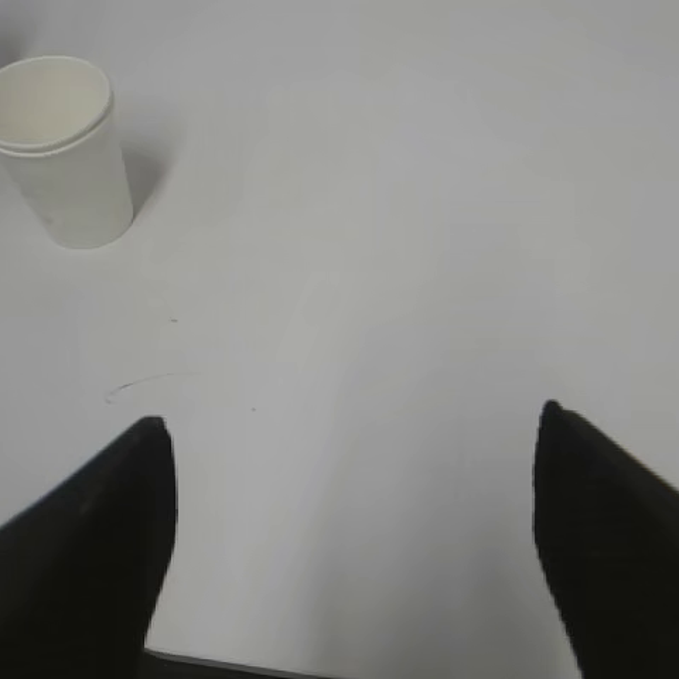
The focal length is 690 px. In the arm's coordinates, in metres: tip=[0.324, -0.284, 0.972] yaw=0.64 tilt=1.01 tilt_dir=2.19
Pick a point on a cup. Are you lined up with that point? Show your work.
Cup: at (43, 109)
Spot straight below the gripper: (338, 641)
Gap right in the picture ≈ -0.162 m
Gap up in the picture ≈ 0.263 m
Picture right, in the arm's axes = (cos(yaw), sin(yaw)) = (cos(0.64), sin(0.64)) = (0.802, 0.597)
Picture up, in the arm's axes = (-sin(yaw), cos(yaw)) = (-0.597, 0.802)
Move = gap right × picture right + gap up × picture up = -0.162 × (0.802, 0.597) + 0.263 × (-0.597, 0.802) = (-0.287, 0.114) m
New position = tip + move = (0.324, -0.284) + (-0.287, 0.114) = (0.037, -0.170) m
Length of the move = √((-0.287)² + 0.114²) = 0.309 m
Lined up (within 0.02 m)? 0.309 ≥ 0.02, so no
